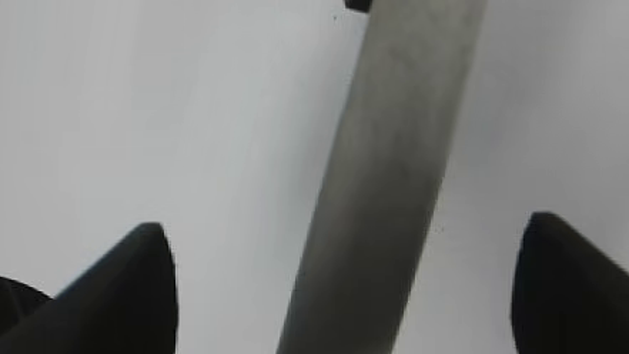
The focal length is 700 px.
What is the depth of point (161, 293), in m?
0.11
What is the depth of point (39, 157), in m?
0.26
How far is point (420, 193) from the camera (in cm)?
11.1
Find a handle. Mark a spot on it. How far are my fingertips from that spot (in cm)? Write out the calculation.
Where the fingertips would meet: at (349, 275), depth ~ 12.1 cm
Handle: at (425, 67), depth ~ 10.5 cm
Forward = object depth - fingertip depth = 10.5 - 12.1 = -1.6 cm
Right of the fingertips ~ 1.2 cm
Down from the fingertips ~ -3.5 cm
Total distance = sqrt(forward**2 + right**2 + down**2) = sqrt((-1.6)**2 + 1.2**2 + (-3.5)**2) = 4.0 cm
